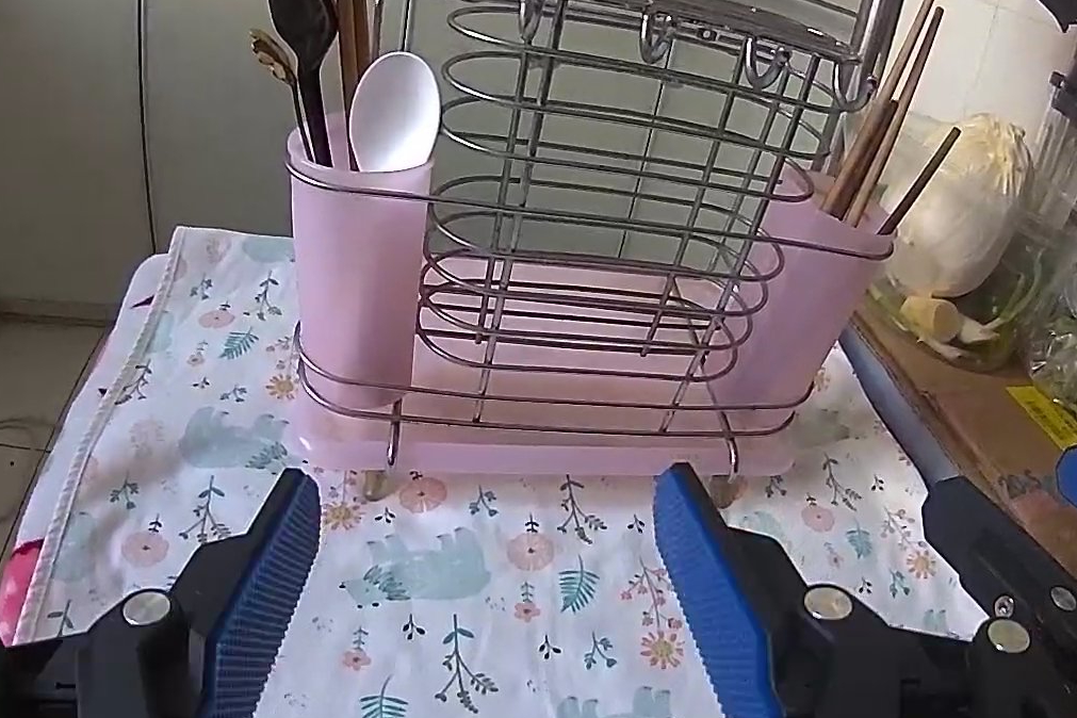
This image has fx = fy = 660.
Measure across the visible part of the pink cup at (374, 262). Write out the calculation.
Actual span ≈ 5.3 cm
Edges: (295, 262), (423, 262)
Span in pixels = 423 − 295 = 128 px
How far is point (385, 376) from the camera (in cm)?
29.8
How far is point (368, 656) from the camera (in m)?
0.243
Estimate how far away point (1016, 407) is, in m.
0.402
